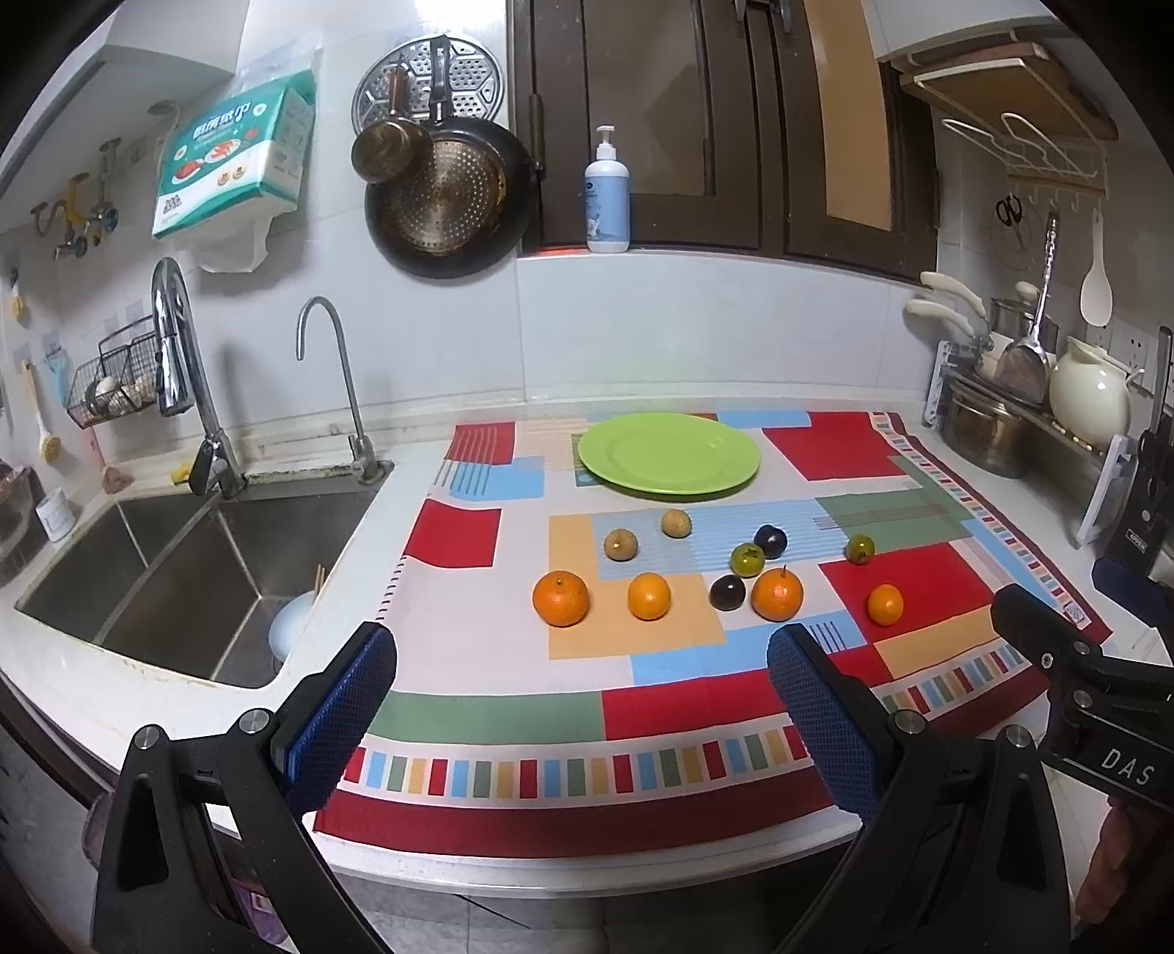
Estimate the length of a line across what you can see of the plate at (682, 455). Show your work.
True size ~ 21.8 cm
Opposite edges: (578, 450), (760, 457)
Apparent size = sqrt((760 - 578)**2 + (457 - 450)**2) = 182 px
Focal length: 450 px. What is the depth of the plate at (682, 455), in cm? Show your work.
Distance from the camera = focal length * true size / apparent size = 450 * 21.8 / 182 = 53.9 cm
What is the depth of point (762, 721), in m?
0.24
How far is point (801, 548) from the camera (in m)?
0.38
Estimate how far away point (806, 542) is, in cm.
39.0
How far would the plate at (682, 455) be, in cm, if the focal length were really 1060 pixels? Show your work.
Distance from the camera = focal length * true size / apparent size = 1060 * 21.8 / 182 = 127.0 cm
